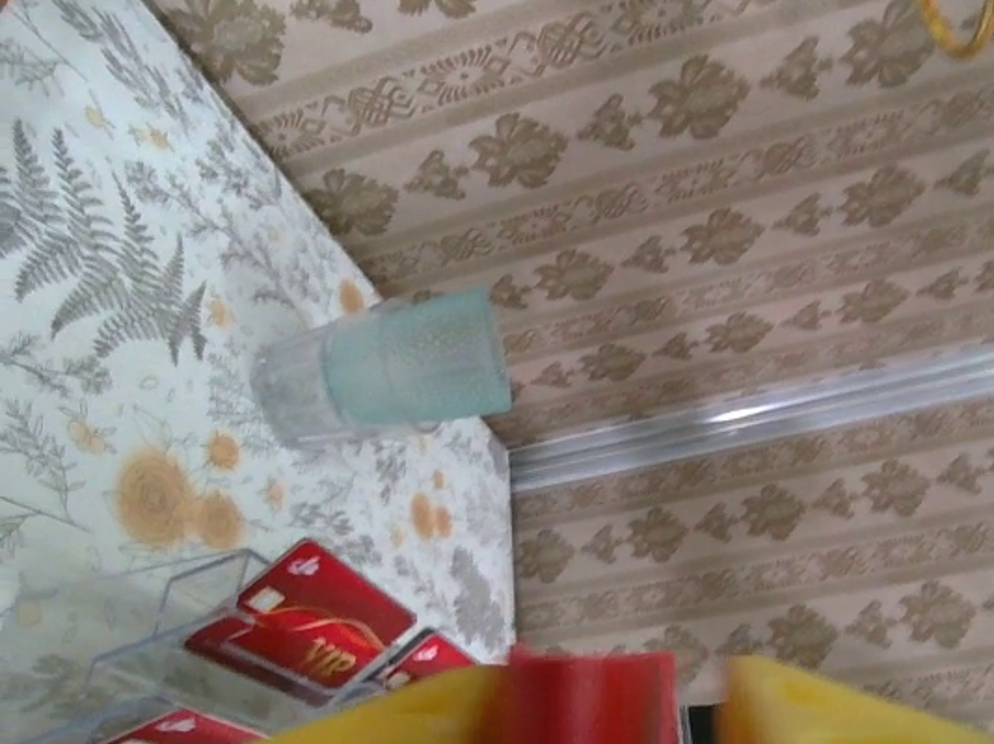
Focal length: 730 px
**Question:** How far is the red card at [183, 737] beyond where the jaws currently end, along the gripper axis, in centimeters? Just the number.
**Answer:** 10.5

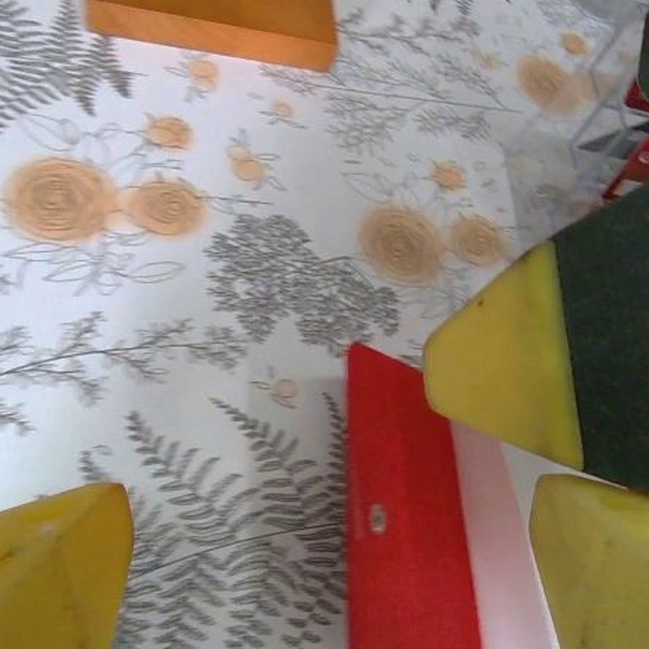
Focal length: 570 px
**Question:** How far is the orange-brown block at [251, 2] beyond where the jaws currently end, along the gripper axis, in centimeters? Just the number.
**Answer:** 24.9

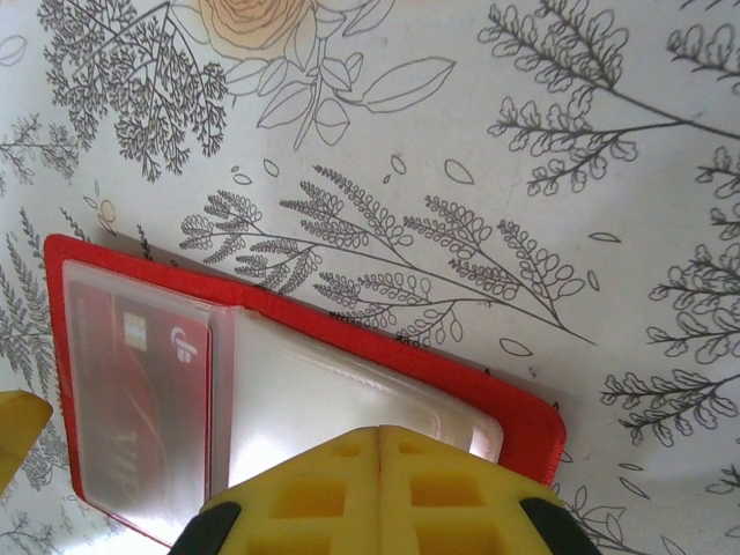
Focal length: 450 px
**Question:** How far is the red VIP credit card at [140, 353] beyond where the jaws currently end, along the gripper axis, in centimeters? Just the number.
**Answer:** 4.4

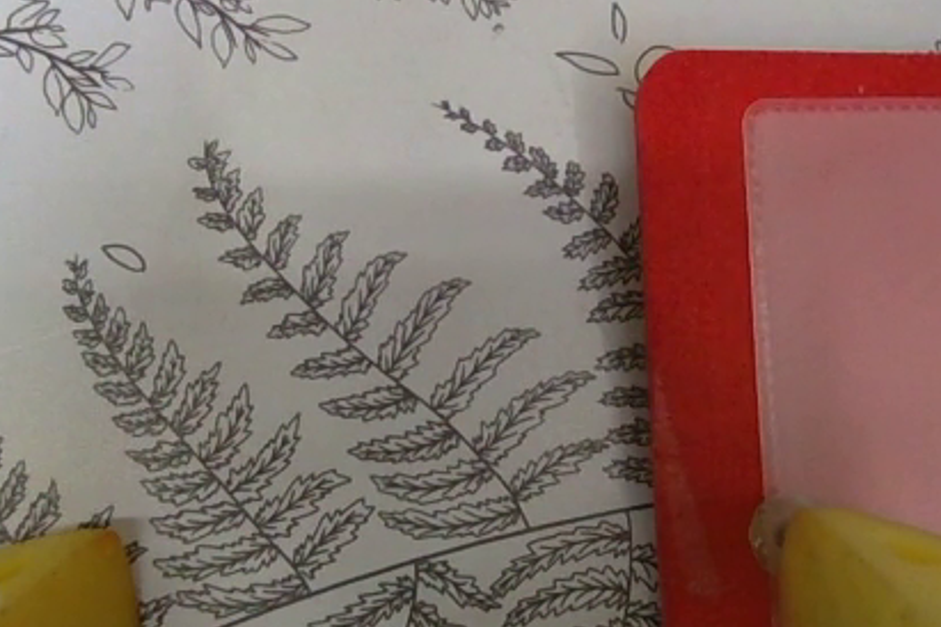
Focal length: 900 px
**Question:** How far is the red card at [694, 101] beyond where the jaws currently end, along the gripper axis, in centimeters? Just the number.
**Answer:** 2.6

